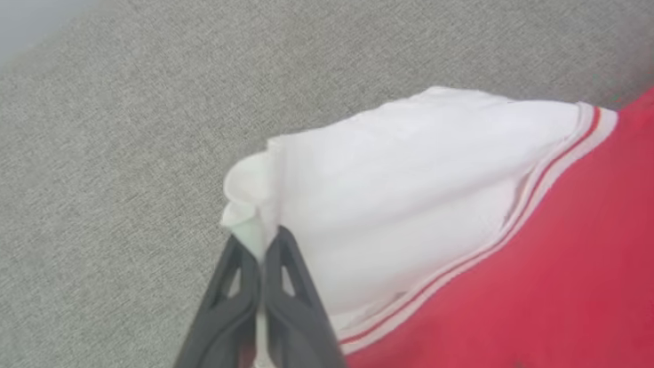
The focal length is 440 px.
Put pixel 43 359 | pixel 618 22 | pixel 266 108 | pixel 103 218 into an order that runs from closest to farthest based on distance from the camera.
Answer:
pixel 43 359
pixel 103 218
pixel 266 108
pixel 618 22

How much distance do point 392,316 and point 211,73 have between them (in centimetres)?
16.5

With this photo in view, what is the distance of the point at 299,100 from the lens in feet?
0.785

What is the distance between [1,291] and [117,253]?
62 mm

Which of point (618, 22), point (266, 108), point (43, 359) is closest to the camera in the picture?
point (43, 359)

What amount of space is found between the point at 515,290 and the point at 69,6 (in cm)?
45.4

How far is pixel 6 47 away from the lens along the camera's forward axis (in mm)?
399

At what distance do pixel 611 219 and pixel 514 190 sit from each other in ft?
0.172

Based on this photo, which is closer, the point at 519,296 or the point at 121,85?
the point at 519,296

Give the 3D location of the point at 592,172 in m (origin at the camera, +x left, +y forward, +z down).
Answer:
(-0.126, 0.217, -0.005)

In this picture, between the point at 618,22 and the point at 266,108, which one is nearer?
the point at 266,108

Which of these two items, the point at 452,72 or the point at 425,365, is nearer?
the point at 425,365

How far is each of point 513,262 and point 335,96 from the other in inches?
4.79

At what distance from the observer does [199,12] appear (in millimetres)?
270

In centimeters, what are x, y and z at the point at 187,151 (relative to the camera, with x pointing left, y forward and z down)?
(7.4, 22.7, -1.8)

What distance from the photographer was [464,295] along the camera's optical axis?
0.654ft

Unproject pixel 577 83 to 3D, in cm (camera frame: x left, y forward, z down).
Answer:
(-13.4, 24.7, -5.4)

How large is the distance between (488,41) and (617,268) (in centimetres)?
13.6

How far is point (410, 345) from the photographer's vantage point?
7.47 inches

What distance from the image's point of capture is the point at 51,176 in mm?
221

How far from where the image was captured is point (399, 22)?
26.2 cm

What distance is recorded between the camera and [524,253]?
8.13 inches

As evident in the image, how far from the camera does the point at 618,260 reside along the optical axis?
207mm
